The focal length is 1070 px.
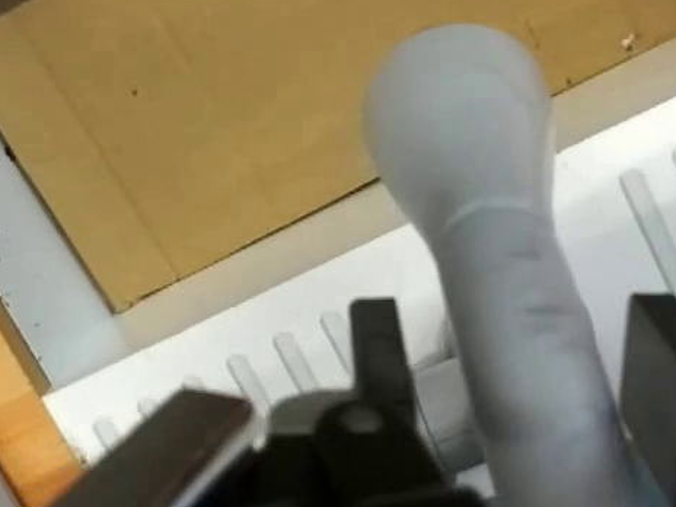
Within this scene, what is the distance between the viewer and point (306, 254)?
403mm

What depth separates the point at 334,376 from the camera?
381mm

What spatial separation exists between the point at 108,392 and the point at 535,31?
223 millimetres

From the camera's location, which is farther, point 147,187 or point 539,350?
point 147,187

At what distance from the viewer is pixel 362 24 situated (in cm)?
44.2

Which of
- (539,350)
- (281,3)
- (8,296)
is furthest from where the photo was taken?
(281,3)

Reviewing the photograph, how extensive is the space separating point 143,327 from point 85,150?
0.089 meters

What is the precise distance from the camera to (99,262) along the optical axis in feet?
1.586

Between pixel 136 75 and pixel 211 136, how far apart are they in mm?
41

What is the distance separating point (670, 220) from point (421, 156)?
19.4 cm

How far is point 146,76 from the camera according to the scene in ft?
1.492

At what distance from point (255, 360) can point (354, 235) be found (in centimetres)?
5.8

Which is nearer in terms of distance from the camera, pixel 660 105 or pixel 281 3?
pixel 660 105

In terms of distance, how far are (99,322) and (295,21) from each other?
0.157 m

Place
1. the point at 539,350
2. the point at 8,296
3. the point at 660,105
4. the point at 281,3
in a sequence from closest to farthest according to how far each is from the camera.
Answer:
the point at 539,350 < the point at 660,105 < the point at 8,296 < the point at 281,3

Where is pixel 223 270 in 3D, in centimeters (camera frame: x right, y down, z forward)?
(-4.9, 0.7, 45.6)

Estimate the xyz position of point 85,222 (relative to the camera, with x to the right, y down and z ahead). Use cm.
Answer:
(-11.3, -1.4, 47.7)

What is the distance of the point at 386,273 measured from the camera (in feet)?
1.216

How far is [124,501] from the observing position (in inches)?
4.23

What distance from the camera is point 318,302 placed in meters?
0.376

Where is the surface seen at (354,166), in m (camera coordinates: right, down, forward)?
(0.007, -0.038, 0.462)

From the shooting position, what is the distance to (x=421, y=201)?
0.179 meters

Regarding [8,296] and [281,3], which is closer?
[8,296]
